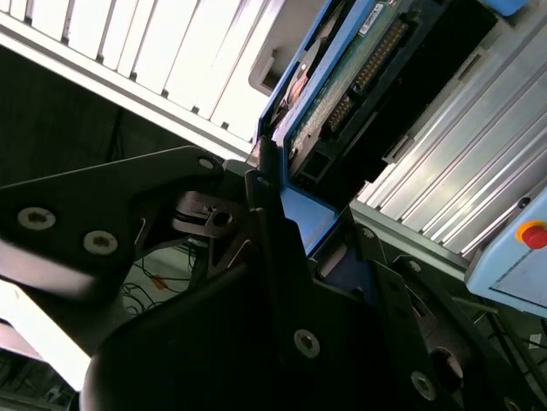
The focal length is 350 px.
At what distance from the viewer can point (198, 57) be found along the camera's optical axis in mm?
385

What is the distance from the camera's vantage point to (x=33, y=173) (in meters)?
1.411

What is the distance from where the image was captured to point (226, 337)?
0.215ft

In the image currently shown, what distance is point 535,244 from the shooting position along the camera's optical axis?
0.431m

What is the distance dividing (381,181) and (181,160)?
395 millimetres

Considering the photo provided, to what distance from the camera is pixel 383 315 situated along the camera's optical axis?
0.273 feet

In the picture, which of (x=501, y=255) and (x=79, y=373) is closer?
(x=79, y=373)

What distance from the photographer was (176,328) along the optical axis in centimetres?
6.3

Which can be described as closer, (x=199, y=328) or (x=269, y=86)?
(x=199, y=328)

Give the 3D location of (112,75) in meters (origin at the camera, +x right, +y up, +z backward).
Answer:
(-0.188, 0.152, -0.398)

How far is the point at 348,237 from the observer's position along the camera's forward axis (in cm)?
12.3

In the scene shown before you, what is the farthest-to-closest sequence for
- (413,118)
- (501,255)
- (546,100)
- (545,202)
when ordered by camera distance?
(501,255), (545,202), (546,100), (413,118)

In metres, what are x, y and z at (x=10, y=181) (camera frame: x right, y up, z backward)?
(-1.117, 0.103, -1.438)

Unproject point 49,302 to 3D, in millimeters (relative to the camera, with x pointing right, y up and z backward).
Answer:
(-43, -19, -66)

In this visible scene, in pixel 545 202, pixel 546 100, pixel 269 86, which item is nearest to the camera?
pixel 269 86

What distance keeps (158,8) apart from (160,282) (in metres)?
1.325

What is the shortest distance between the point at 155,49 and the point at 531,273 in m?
0.582

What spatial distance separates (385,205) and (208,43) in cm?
30.7

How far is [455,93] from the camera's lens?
1.291 ft

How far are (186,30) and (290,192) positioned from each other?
321 millimetres

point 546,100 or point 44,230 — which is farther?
point 546,100

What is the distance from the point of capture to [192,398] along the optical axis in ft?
0.178

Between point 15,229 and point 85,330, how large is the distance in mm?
23
